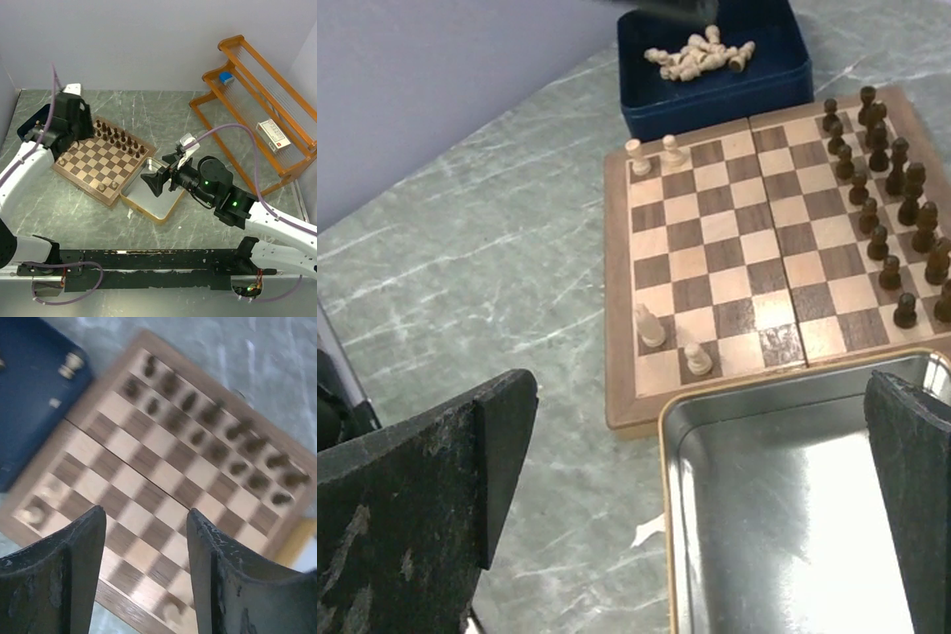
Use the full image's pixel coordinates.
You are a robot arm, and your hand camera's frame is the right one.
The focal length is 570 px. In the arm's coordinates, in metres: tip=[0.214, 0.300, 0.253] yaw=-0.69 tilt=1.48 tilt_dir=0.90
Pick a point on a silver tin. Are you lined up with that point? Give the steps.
Silver tin: pixel (784, 516)
Going straight down, the gripper lands at: (783, 571)
Offset right in the picture ≈ 0.003 m
Offset up in the picture ≈ 0.032 m
Picture right, in the arm's axes = (cos(yaw), sin(yaw)) = (cos(-0.69), sin(-0.69)) = (0.771, -0.637)
Picture up, in the arm's axes = (-sin(yaw), cos(yaw)) = (0.637, 0.771)
Move = offset right × picture right + offset up × picture up = 0.003 × (0.771, -0.637) + 0.032 × (0.637, 0.771) = (0.023, 0.023) m
Goal = tip + move = (0.214, 0.300) + (0.023, 0.023) = (0.237, 0.323) m
Distance to move = √(0.023² + 0.023²) = 0.033 m
Lined up (within 0.02 m)? 0.033 ≥ 0.02, so no
